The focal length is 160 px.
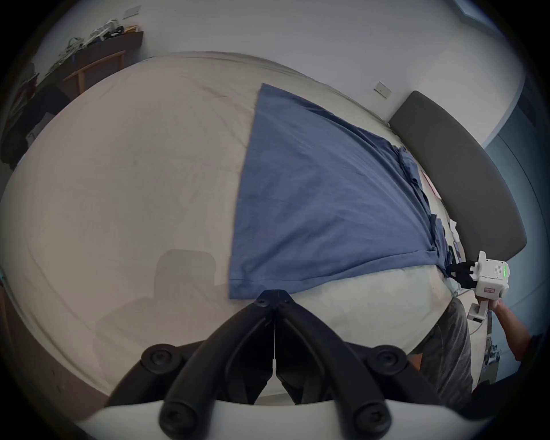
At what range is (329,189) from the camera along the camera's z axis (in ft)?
0.754

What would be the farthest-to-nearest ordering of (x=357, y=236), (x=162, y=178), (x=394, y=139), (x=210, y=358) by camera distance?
(x=394, y=139) > (x=357, y=236) > (x=162, y=178) > (x=210, y=358)

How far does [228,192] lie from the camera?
168mm

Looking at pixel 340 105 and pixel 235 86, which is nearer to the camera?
pixel 235 86

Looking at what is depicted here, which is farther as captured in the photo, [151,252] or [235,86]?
[235,86]

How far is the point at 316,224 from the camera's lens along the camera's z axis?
0.609ft

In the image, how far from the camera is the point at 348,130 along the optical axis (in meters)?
0.393

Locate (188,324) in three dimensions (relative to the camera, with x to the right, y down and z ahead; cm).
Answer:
(-6.8, 8.1, 9.9)

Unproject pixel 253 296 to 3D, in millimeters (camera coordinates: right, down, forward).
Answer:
(-18, 64, 129)

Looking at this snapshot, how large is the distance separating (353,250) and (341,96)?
1186mm

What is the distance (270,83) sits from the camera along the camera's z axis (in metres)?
0.451

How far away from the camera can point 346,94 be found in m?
0.998

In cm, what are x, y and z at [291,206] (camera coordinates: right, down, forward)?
(1.8, -1.6, 18.6)

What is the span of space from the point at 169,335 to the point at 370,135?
64.3 centimetres

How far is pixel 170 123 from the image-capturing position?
19.0cm

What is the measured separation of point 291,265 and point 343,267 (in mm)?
69

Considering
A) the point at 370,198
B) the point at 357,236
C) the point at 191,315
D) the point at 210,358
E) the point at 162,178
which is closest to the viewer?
the point at 210,358

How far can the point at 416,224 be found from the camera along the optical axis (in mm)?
300

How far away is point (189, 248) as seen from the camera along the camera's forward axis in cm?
12.8

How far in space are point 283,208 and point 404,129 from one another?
1558mm

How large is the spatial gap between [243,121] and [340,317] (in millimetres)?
322

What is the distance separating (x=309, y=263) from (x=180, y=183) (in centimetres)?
16.1

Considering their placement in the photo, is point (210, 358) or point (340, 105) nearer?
point (210, 358)
